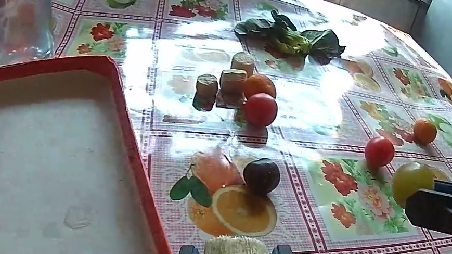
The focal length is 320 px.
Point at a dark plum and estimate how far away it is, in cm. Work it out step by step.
Location: (262, 175)
Edge pixels: (256, 159), (267, 195)
Span in the image = sqrt((267 - 256)**2 + (195 - 159)**2) = 38 px
Real span ~ 2.8 cm
Depth = focal length * real span / span in the image = 320 * 2.8 / 38 = 23.6 cm
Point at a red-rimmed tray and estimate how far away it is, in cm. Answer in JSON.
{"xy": [139, 164], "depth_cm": 20.5}
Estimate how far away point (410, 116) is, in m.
0.42
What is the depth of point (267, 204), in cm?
24.1
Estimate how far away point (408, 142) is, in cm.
36.5
